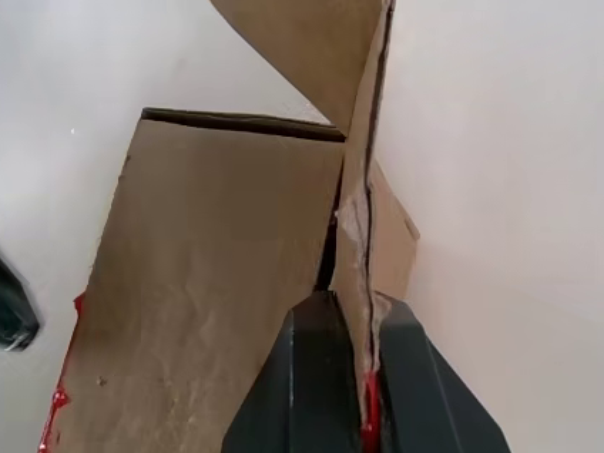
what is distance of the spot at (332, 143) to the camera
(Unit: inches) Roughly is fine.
roughly 5 inches
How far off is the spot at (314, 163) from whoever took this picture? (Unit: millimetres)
roughly 114 millimetres
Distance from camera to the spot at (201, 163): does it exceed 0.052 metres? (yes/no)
yes
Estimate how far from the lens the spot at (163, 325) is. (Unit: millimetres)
roughly 112 millimetres
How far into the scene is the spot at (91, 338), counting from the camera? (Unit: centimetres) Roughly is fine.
roughly 12 centimetres
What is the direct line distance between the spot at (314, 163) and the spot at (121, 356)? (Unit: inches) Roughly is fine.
roughly 2 inches
